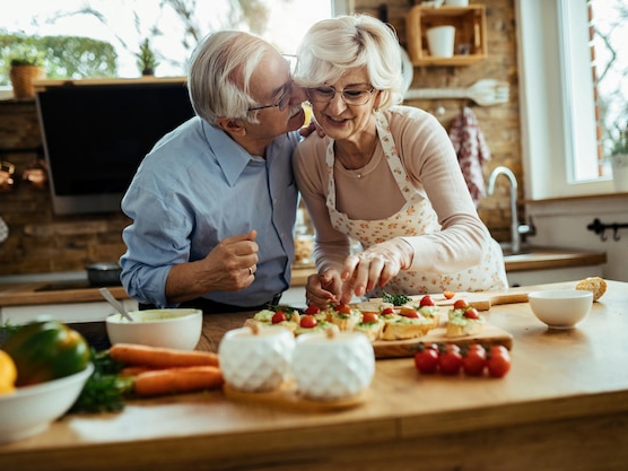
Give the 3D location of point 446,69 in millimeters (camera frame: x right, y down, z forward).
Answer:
(796, -997, 3848)

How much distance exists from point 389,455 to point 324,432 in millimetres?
113

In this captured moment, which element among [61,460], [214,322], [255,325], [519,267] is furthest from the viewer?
[519,267]

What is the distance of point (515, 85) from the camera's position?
3955 millimetres

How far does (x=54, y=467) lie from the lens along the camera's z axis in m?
0.83

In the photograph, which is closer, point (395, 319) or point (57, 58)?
point (395, 319)

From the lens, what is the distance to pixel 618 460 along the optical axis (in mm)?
1008

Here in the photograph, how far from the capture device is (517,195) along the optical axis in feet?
13.1

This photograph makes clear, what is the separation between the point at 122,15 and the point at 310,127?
80.3 inches

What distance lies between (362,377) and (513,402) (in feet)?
0.72

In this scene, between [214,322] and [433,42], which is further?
[433,42]

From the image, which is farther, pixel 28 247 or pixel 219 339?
pixel 28 247

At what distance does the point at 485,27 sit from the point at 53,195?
2614 mm

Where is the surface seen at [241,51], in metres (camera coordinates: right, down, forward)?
(-0.20, -0.50, 1.72)

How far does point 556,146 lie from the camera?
3.89m

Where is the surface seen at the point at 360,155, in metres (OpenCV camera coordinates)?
(0.15, -0.25, 2.02)

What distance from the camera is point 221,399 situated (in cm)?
103

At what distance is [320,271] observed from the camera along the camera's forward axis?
80.9 inches

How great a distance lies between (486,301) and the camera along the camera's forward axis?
170 centimetres

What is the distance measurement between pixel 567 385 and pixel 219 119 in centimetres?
122

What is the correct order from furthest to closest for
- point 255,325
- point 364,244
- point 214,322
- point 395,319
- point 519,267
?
point 519,267
point 364,244
point 214,322
point 395,319
point 255,325

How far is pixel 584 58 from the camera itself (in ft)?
12.1

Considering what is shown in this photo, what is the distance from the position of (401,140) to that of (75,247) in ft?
7.60
